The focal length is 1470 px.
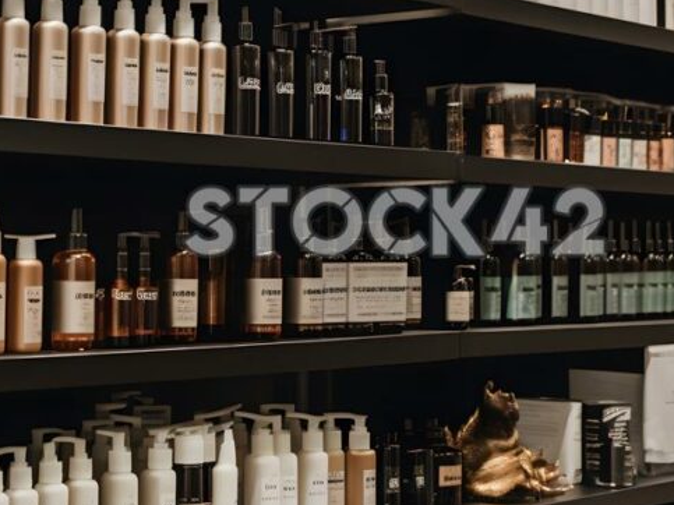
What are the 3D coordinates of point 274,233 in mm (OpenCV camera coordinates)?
(-125, -38, 2945)

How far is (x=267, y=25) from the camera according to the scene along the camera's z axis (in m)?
2.98

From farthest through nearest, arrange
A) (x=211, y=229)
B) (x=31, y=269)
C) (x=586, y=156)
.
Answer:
(x=586, y=156) → (x=211, y=229) → (x=31, y=269)

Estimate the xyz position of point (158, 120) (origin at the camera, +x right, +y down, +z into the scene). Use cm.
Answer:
(-29, -21, 239)

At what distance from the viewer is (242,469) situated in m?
2.59

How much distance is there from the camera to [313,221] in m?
2.82

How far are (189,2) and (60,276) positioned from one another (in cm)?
52

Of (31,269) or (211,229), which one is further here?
(211,229)

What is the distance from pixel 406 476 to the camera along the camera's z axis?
108 inches

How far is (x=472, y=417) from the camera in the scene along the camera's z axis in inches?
122

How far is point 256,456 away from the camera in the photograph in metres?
2.53

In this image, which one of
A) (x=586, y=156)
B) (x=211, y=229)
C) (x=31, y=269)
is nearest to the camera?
(x=31, y=269)

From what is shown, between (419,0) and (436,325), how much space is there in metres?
0.70

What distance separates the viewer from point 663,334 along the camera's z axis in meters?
3.45

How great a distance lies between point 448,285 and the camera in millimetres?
2993

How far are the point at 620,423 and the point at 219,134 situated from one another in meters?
1.27

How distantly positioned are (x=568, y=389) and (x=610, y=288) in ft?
1.03

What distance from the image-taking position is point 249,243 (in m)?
2.60

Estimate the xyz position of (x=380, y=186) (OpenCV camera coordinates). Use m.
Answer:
(0.09, -0.14, 3.03)

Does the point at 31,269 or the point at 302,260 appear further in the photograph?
the point at 302,260

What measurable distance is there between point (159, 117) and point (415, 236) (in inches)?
31.6

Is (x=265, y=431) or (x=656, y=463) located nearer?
(x=265, y=431)

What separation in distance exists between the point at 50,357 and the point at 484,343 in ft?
3.49
